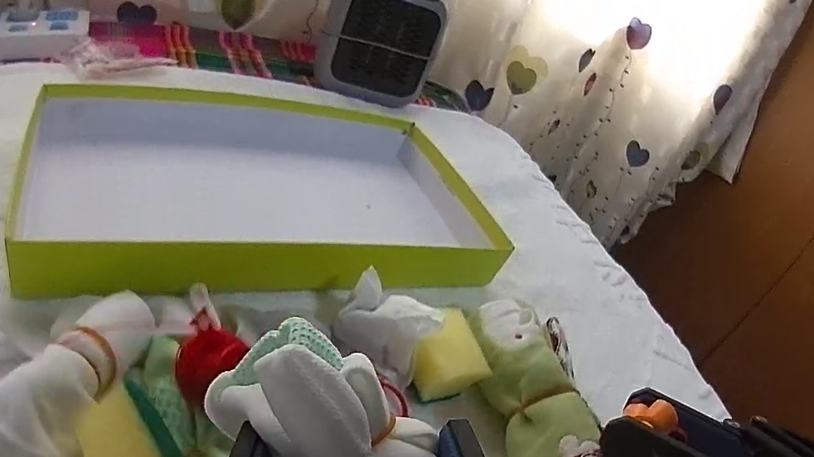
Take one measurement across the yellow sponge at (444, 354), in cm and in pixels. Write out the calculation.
Physical size ≈ 3.4 cm
Edge pixels: (412, 371), (475, 339)
Size in the image = √((475 − 412)² + (371 − 339)²) = 71 px
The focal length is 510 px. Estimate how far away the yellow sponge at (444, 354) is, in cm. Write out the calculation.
Distance = focal length × physical size / size in the image = 510 × 3.4 / 71 = 24.4 cm
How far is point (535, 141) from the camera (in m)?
0.804
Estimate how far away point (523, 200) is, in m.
0.447
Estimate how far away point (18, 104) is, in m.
0.281
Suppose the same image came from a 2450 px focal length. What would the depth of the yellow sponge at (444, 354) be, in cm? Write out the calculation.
Distance = focal length × physical size / size in the image = 2450 × 3.4 / 71 = 117.3 cm
